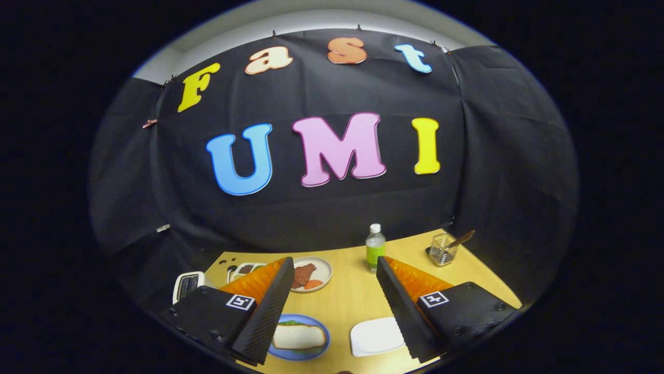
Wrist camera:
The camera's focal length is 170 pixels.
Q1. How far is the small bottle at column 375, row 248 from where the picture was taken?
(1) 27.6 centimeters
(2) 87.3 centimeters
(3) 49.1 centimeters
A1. 3

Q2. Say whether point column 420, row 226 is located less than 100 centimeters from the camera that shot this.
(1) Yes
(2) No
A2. 1

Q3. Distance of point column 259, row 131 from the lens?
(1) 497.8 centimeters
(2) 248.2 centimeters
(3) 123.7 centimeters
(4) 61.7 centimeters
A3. 4

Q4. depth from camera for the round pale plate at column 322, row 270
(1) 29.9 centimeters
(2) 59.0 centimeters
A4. 2

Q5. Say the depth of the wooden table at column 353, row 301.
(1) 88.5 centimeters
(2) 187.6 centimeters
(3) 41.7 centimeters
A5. 3

